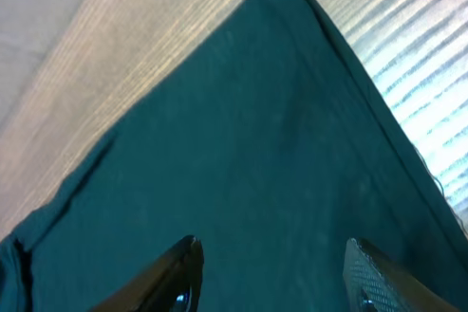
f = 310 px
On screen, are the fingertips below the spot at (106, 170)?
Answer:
Yes.
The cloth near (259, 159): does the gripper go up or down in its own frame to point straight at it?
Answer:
Down.
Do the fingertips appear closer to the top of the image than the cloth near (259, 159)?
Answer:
No.
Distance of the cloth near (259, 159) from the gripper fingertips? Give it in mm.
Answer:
111mm.
